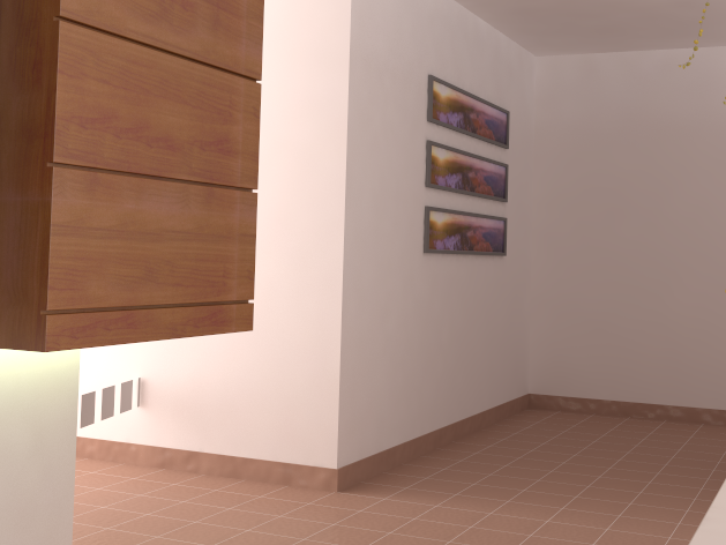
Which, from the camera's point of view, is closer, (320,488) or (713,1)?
(320,488)

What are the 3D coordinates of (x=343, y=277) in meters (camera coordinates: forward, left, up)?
(4.56, 0.09, -0.02)

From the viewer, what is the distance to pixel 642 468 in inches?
207

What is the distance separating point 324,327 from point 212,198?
1730 millimetres

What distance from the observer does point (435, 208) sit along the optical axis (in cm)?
550

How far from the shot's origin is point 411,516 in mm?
4168

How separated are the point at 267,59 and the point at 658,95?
3.28 metres

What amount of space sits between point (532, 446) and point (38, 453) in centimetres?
347

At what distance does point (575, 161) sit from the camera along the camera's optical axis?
7120mm

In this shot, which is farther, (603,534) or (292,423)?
(292,423)

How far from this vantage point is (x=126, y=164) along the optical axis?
2588mm

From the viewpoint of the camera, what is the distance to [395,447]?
5.12 meters

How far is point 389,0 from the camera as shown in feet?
16.1

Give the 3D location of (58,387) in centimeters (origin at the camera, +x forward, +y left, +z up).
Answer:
(294, 86, -32)

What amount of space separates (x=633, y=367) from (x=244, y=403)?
3.24 metres

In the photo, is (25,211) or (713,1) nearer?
(25,211)

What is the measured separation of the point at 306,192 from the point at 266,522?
1461mm

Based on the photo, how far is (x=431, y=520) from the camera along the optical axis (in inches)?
162

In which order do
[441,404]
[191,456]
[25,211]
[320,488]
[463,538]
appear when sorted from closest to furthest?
[25,211] → [463,538] → [320,488] → [191,456] → [441,404]

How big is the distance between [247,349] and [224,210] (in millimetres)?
1844

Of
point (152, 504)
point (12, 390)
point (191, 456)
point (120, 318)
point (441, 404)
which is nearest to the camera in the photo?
point (120, 318)

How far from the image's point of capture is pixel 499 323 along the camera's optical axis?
6622mm

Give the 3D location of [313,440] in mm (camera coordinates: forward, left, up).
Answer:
(4615, 220, -744)
